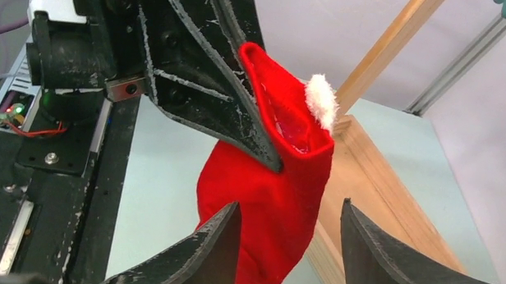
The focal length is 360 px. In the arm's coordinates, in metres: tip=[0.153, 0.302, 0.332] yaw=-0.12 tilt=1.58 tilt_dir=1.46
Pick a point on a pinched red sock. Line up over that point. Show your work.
Pinched red sock: pixel (277, 197)
Spot straight below the gripper: (269, 234)
Gap right in the picture ~ -0.004 m
Gap up in the picture ~ 0.009 m
Picture right, in the arm's axes = (cos(yaw), sin(yaw)) = (cos(-0.12), sin(-0.12)) = (0.993, -0.120)
Picture up, in the arm's axes = (-sin(yaw), cos(yaw)) = (0.120, 0.993)
Move = gap right * picture right + gap up * picture up = -0.004 * (0.993, -0.120) + 0.009 * (0.120, 0.993) = (-0.003, 0.009) m
New position = tip + move = (0.153, 0.302) + (-0.003, 0.009) = (0.150, 0.311) m
Length of the move = sqrt((-0.003)**2 + 0.009**2) = 0.009 m
Lined up before moving (within 0.02 m)? 0.009 < 0.02, so yes
